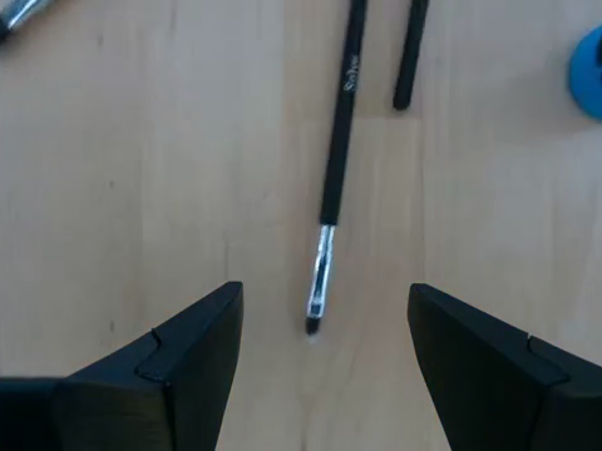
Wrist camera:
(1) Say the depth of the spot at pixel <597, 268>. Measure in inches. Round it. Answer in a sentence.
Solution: I'd estimate 6 inches.
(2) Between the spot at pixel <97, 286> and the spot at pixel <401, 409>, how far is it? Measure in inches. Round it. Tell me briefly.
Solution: About 4 inches, straight-line.
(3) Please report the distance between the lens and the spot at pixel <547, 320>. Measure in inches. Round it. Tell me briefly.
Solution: Looks like 6 inches.
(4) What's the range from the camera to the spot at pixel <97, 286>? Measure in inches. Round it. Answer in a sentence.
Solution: I'd estimate 5 inches.
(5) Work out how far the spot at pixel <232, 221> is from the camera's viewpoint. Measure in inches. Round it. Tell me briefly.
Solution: Maybe 5 inches.
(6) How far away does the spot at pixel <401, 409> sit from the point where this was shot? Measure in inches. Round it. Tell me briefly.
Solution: About 5 inches from the camera.
